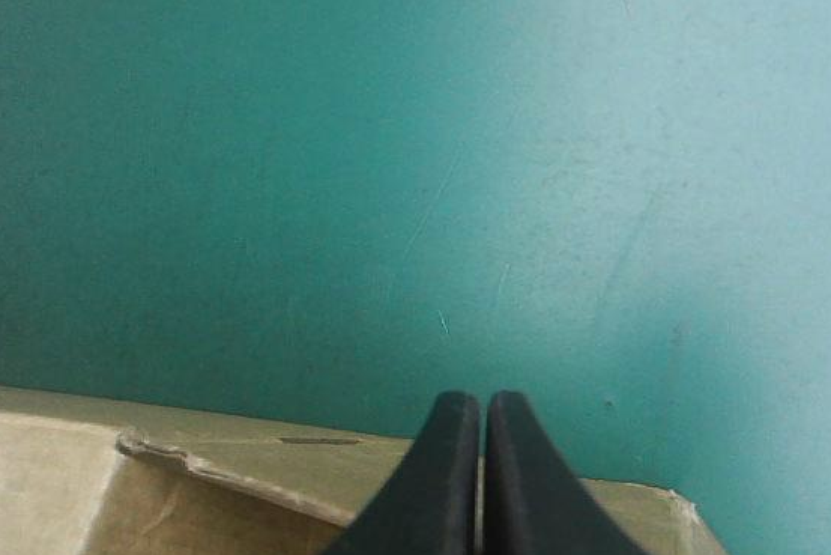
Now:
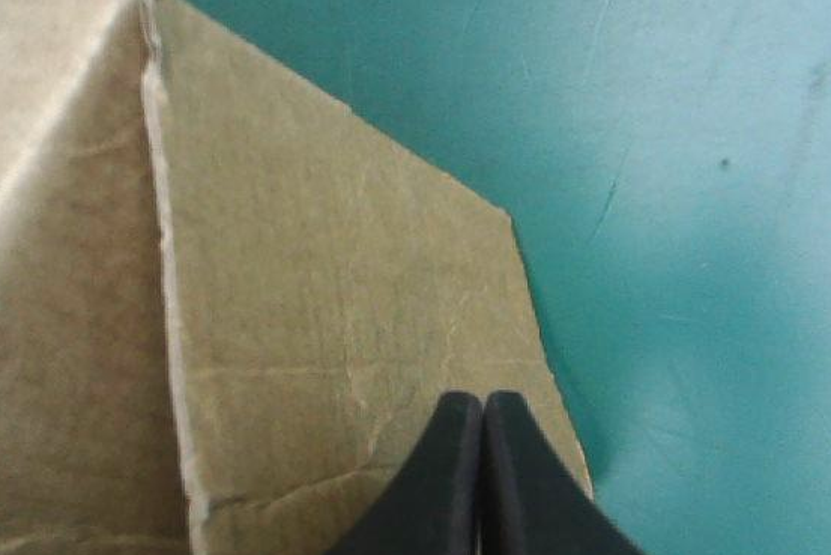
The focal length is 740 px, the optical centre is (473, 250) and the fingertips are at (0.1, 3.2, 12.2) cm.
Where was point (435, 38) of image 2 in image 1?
[365, 293]
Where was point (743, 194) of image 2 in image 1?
[624, 431]
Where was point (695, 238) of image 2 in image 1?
[589, 468]
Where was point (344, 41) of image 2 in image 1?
[287, 293]
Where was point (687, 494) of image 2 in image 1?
out of view
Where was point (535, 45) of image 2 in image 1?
[450, 302]
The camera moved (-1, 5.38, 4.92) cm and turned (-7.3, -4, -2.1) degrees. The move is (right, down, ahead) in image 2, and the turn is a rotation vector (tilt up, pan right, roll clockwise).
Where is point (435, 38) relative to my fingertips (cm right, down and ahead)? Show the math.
In image 1: (365, 293)
Lens distortion: small
With the camera's turn undone = (365, 293) rotated by (7.3, 4, 2.1) degrees = (418, 196)
Disparity in y = 196 − 38 = 158 px
Pixels from centre = 196 − 250 = -54 px
Depth = (focal length × move down − pixels from centre × move ahead) / disparity = (740 × 5.38 − (-54) × 4.92) / 158 = (3981.2 − (-265.68)) / 158 = 4246.88 / 158 = 26.9 cm
Right of the camera = (x − centre x) × depth / focal length = (435 − 473) × 26.9 / 740 = -1.4 cm
Down from the camera = (y − centre y) × depth / focal length = (38 − 250) × 26.9 / 740 = -7.7 cm
Offset = (right, down, depth) − fingertips = (-1.4, -7.7, 26.9) − (0.1, 3.2, 12.2) = (-1.5, -10.9, 14.7) cm
Between the fingers? no
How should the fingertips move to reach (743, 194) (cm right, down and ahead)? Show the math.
In image 1: (624, 431)
Lens distortion: small
With the camera's turn undone = (624, 431) rotated by (7.3, 4, 2.1) degrees = (670, 342)
Disparity in y = 342 − 194 = 148 px
Pixels from centre = 342 − 250 = 92 px
Depth = (focal length × move down − pixels from centre × move ahead) / disparity = (740 × 5.38 − 92 × 4.92) / 148 = (3981.2 − 452.64) / 148 = 3528.56 / 148 = 23.8 cm
Right of the camera = (x − centre x) × depth / focal length = (743 − 473) × 23.8 / 740 = 8.7 cm
Down from the camera = (y − centre y) × depth / focal length = (194 − 250) × 23.8 / 740 = -1.8 cm
Offset = (right, down, depth) − fingertips = (8.7, -1.8, 23.8) − (0.1, 3.2, 12.2) = (8.6, -5.0, 11.6) cm
Between the fingers? no
